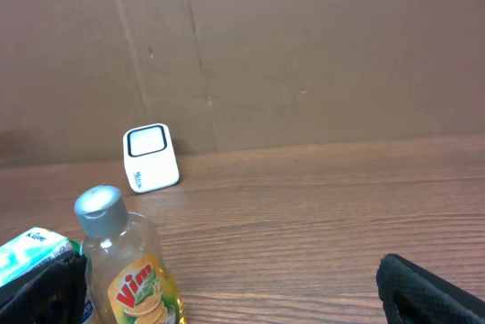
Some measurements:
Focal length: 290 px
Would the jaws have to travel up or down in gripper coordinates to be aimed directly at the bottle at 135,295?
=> down
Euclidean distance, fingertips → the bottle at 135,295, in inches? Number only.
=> 6.2
